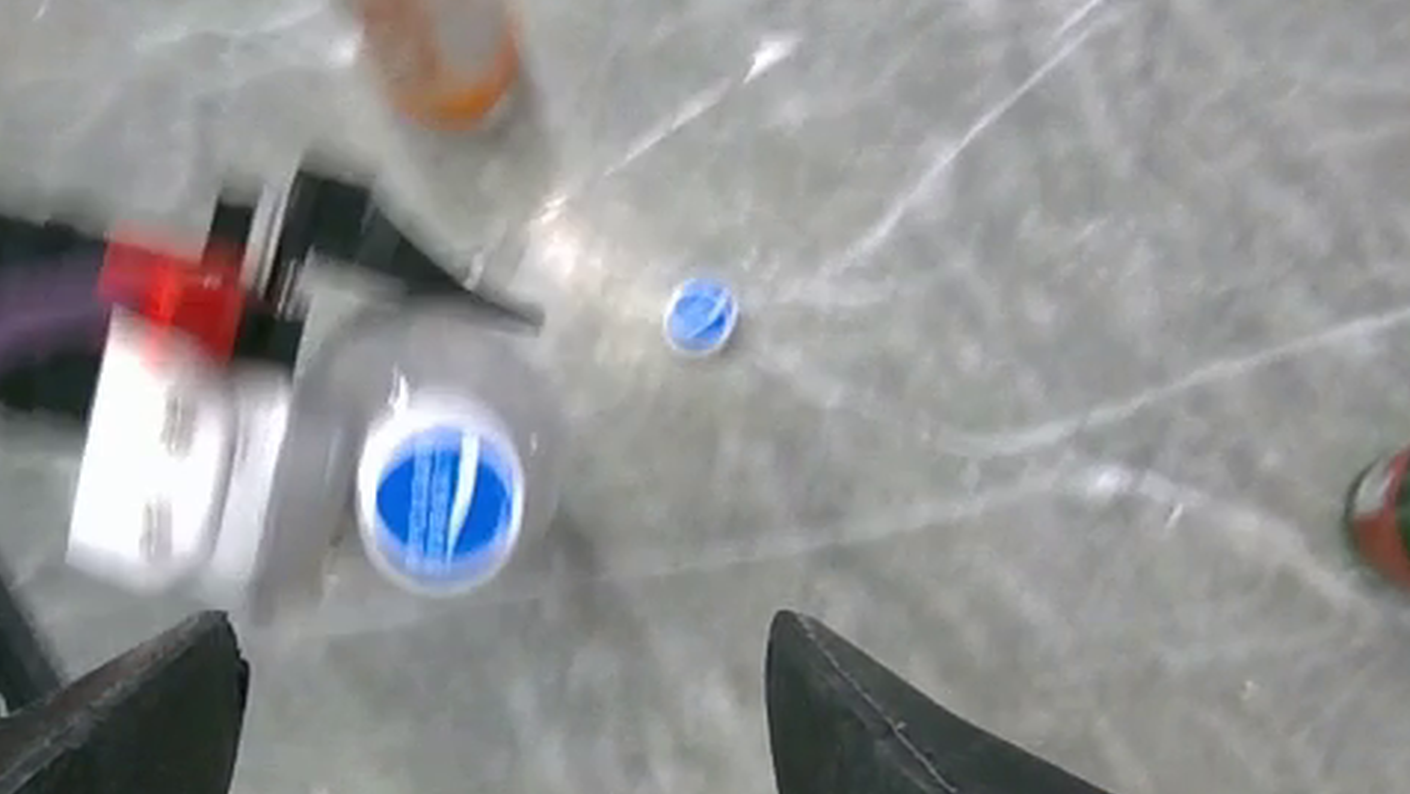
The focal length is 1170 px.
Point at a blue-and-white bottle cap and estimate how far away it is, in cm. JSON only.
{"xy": [442, 472], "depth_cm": 20.4}
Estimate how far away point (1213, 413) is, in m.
0.482
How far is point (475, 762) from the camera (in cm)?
50.6
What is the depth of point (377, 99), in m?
0.527
